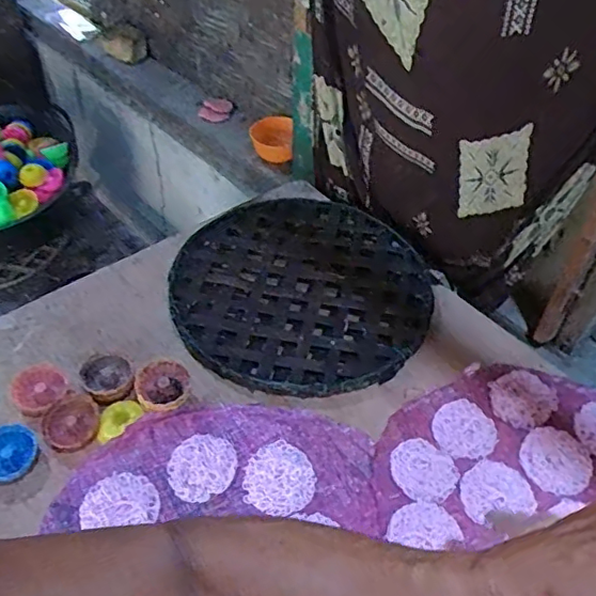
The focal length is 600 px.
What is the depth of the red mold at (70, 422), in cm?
65.8
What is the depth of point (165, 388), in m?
0.672
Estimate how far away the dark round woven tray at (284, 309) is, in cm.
84.5
